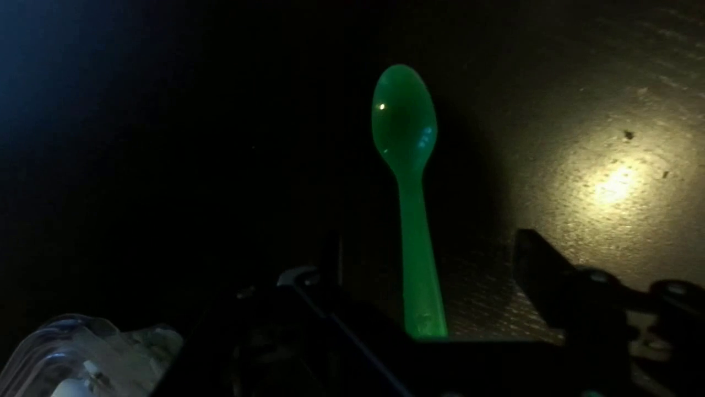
depth to the surface at x=502, y=61: 20.3 cm
the surface at x=107, y=164 z distance from camera: 25.3 cm
estimated 3D distance, the surface at x=567, y=231 to the surface at x=673, y=43: 9.8 cm
camera proximity the surface at x=49, y=233 vs the surface at x=567, y=231: the surface at x=567, y=231
the surface at x=673, y=43 depth value: 18.7 cm
depth at the surface at x=64, y=334: 19.2 cm
lens-to-surface at x=481, y=59 distance: 20.5 cm
